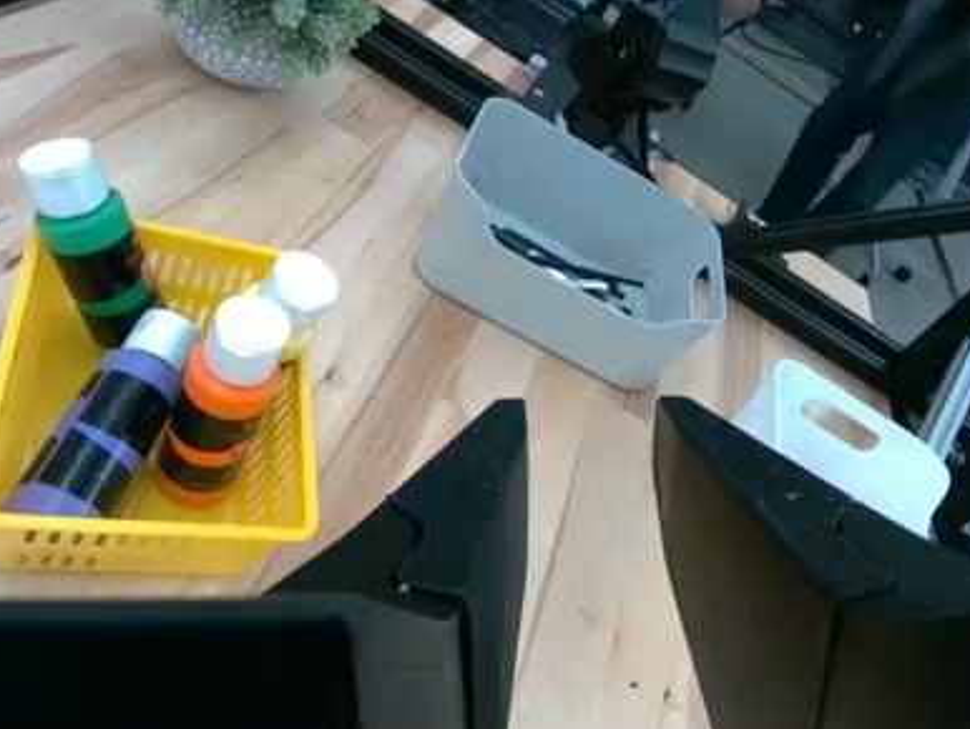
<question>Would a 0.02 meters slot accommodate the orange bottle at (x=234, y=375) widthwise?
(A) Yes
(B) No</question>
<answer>B</answer>
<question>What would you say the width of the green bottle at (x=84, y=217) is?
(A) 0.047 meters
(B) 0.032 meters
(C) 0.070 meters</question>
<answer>B</answer>
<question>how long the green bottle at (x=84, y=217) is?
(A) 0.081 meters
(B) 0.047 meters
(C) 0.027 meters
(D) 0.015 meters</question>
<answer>A</answer>
